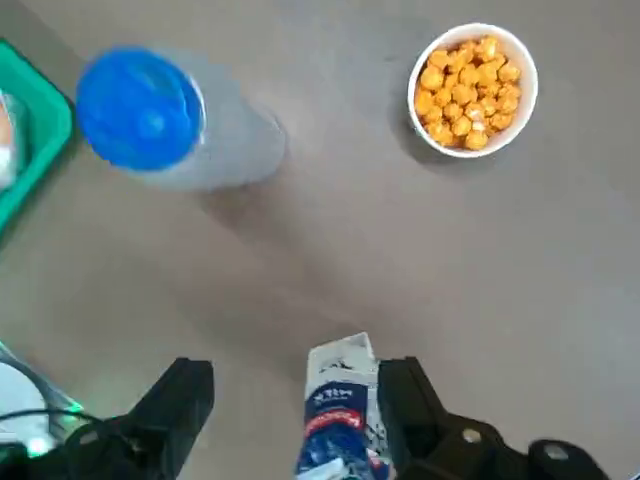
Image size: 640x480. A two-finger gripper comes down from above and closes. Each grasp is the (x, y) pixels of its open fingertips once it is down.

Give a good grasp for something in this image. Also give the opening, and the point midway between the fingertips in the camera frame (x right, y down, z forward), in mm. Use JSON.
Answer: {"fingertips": [[151, 195], [183, 40]], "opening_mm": 90, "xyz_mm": [-91, -72, 224]}

